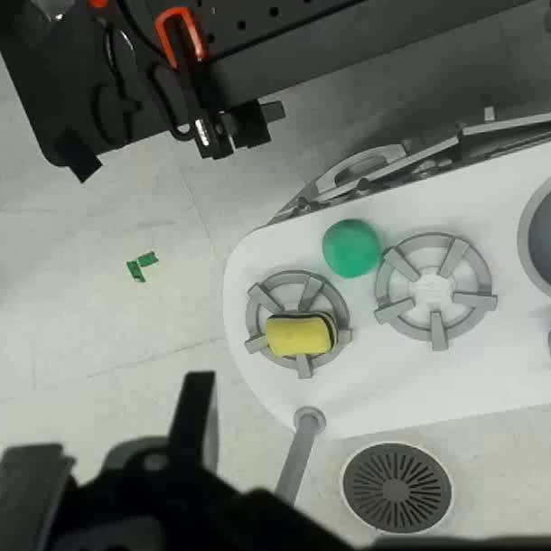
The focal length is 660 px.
From this photo, how wide is the grey burner near [476, 299]?
Answer: 13.5 cm
Work out how far the grey burner near [476, 299] is from the camera's viewpoint.
Answer: 77.2 cm
